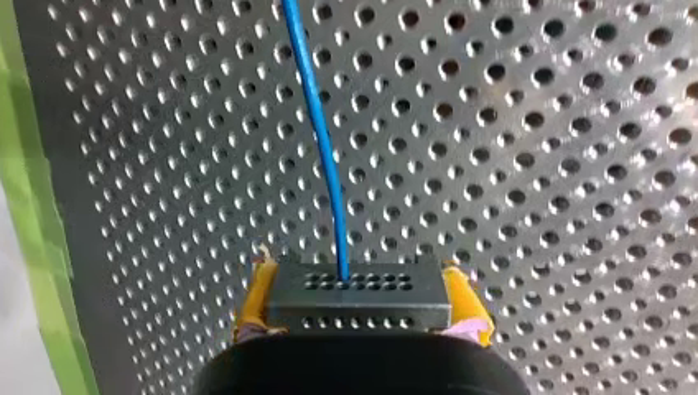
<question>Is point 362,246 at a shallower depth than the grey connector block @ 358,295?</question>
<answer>No</answer>
